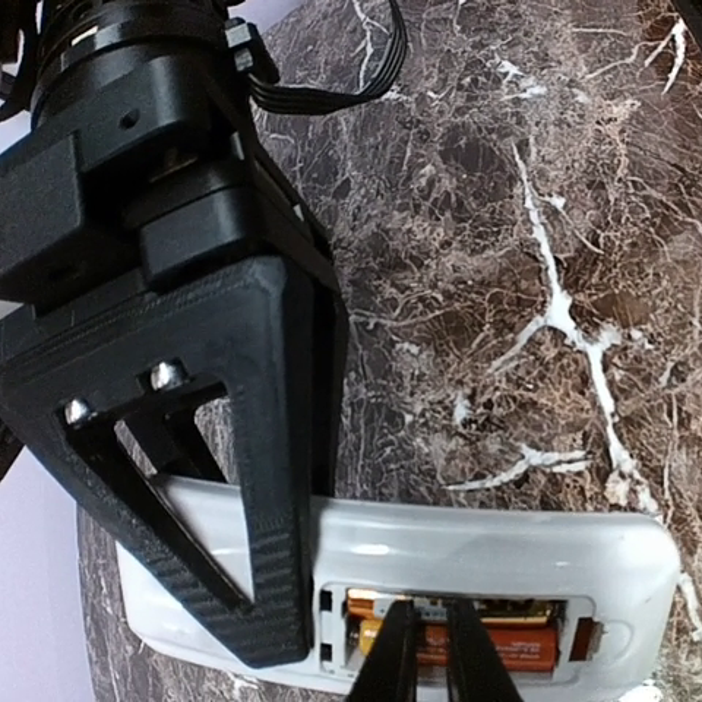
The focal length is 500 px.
> If you want to line up with the slim orange-copper cylindrical batteries seen at (514, 641), is it a left or a right move?
Right.
